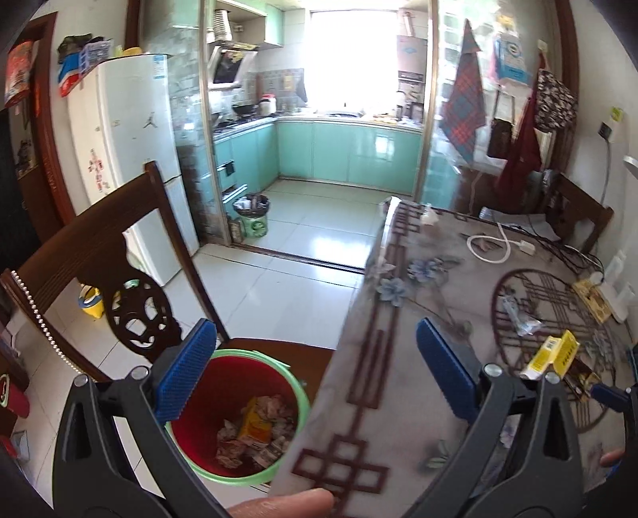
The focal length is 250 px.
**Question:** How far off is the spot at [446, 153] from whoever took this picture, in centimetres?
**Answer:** 98.0

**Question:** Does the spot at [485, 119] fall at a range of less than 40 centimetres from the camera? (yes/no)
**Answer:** no

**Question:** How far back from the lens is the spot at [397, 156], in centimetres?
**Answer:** 233.8

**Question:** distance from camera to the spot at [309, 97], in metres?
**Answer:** 2.654

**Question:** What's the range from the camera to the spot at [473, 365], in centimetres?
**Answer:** 6.7

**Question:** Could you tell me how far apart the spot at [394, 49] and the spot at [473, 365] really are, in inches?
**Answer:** 123.1

